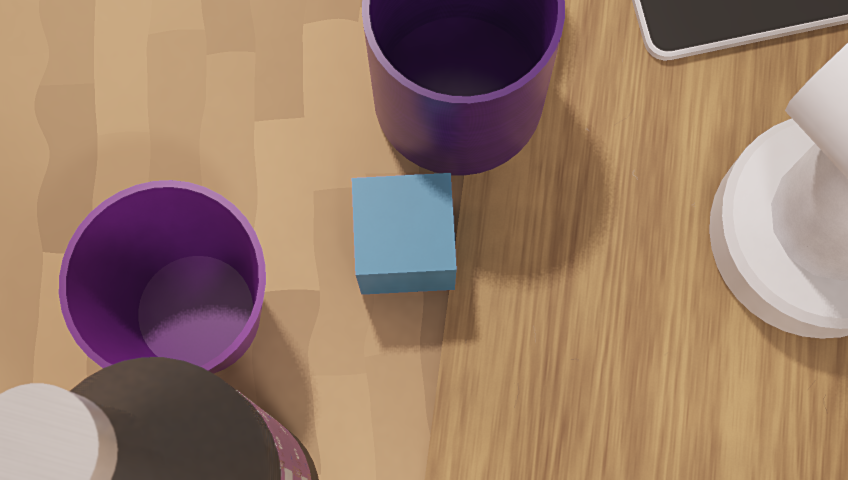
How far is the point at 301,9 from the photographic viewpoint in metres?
0.63

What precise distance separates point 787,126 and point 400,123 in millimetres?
181

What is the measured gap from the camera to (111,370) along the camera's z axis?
0.39m

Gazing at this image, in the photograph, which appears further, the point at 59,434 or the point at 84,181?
the point at 84,181

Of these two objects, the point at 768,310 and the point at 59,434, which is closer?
the point at 59,434

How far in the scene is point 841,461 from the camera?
1.864 ft

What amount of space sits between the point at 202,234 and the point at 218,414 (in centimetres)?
20.4

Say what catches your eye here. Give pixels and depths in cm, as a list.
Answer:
- block (404, 233): 54.9 cm

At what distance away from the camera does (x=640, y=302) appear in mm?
587

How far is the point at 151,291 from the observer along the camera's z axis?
588 millimetres

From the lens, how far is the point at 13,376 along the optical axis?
22.96 inches

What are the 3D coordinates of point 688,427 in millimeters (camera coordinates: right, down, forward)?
(124, 88, 572)

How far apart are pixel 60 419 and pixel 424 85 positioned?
1.186 ft

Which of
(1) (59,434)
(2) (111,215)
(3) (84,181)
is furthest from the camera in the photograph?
(3) (84,181)

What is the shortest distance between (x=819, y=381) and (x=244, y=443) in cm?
31.2

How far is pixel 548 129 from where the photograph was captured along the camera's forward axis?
0.61 meters

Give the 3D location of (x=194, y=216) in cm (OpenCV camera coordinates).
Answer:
(-10.3, -1.1, 55.0)

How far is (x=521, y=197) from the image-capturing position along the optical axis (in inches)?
23.61
